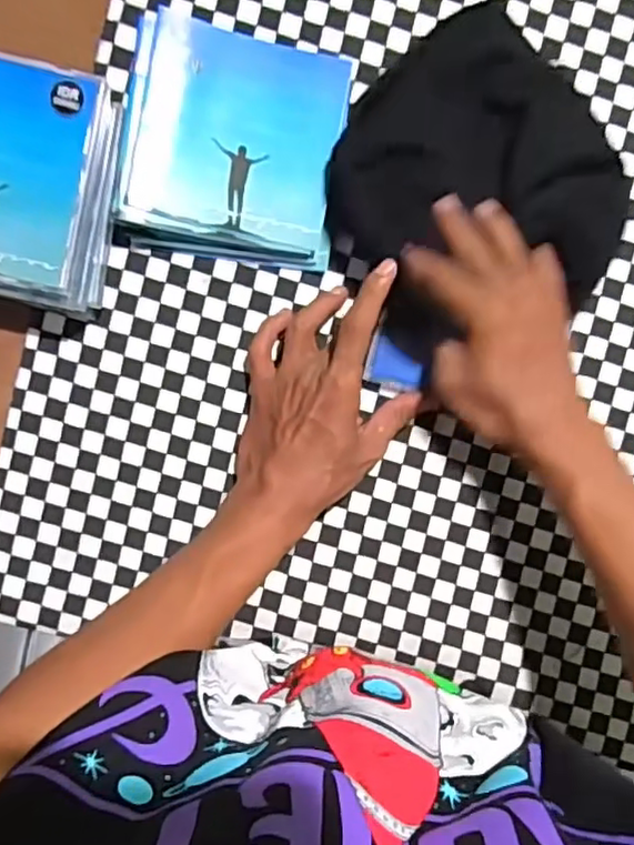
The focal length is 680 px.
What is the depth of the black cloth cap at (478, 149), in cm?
44.3
